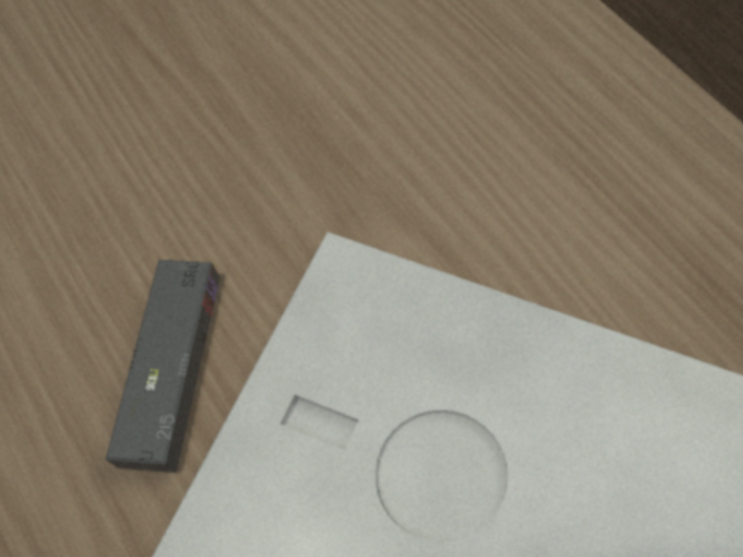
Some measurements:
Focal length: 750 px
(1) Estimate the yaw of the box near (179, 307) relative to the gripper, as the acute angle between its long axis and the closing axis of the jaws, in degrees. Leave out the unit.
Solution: 85
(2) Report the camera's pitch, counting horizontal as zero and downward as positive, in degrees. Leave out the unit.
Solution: 61
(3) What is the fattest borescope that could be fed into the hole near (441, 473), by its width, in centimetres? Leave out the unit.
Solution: 4
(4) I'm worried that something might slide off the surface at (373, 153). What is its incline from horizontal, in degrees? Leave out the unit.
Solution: 0
